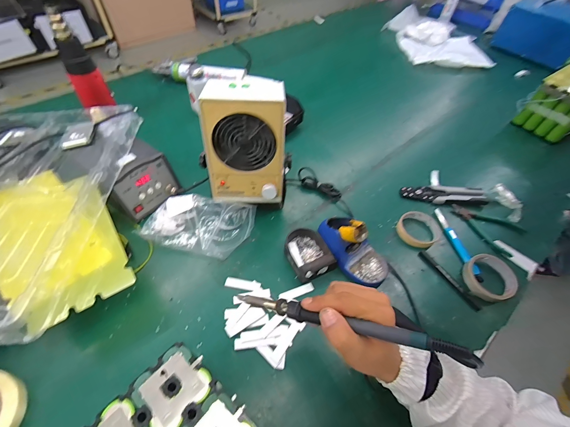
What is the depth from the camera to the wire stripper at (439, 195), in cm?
67.5
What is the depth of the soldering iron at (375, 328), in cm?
28.1
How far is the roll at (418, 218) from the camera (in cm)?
60.5
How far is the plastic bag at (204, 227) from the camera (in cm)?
55.8
